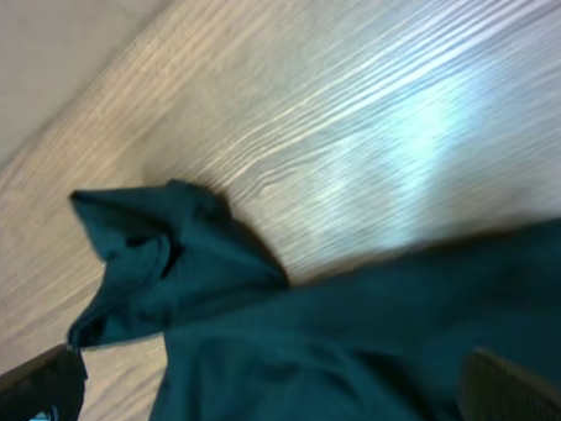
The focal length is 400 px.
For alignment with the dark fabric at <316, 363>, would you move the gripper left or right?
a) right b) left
a
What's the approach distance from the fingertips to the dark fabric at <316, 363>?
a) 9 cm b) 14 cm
b
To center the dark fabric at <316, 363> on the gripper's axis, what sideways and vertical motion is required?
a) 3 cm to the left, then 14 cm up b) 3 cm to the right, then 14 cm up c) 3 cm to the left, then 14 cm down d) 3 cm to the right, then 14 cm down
d
